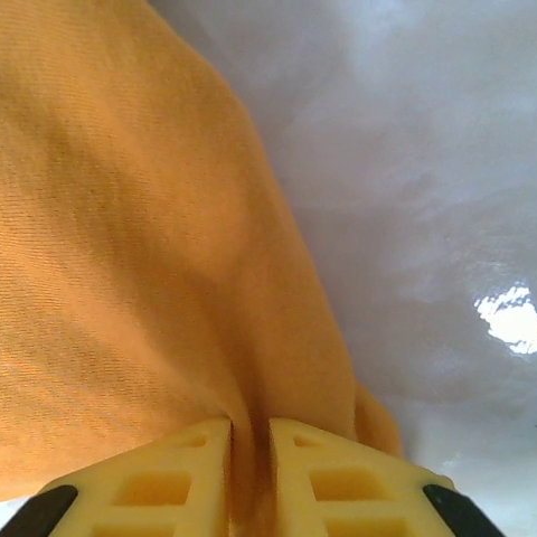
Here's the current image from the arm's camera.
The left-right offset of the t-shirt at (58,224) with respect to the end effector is 1.7 inches left.
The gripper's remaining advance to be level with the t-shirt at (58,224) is 1.1 inches.
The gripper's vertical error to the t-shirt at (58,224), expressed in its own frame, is 1.5 inches up.
